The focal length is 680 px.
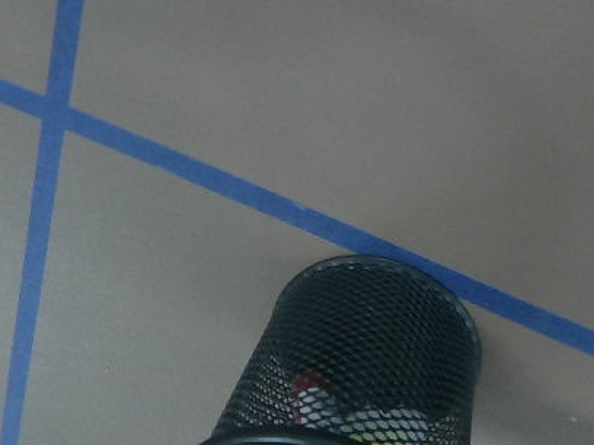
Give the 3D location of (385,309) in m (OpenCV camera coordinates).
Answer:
(0.029, 0.029, 0.227)

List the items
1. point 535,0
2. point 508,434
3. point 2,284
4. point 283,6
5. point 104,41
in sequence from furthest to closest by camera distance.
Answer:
point 2,284 → point 508,434 → point 104,41 → point 283,6 → point 535,0

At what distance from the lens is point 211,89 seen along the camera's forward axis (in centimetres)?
23.8

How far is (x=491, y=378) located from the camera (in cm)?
26.1

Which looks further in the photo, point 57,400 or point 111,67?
point 57,400

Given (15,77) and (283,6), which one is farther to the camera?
(15,77)

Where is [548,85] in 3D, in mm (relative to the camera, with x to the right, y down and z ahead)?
(77, -42, 207)

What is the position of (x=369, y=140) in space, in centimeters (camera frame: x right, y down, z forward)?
(2.5, -2.8, 23.1)

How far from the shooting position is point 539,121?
21.3 centimetres

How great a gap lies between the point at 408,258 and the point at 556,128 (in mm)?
69

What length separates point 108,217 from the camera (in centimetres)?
27.6

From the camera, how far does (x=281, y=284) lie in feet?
0.879

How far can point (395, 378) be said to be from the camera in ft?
0.676

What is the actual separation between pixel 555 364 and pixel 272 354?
0.107 metres

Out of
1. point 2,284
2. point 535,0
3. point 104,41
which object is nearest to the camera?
point 535,0

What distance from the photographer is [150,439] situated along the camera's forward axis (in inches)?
12.97

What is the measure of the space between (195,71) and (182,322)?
0.110m

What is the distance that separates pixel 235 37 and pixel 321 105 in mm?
37

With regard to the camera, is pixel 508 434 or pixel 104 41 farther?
pixel 508 434

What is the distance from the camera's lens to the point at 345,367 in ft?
0.675

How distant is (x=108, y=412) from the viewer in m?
0.329

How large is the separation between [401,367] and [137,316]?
0.437ft
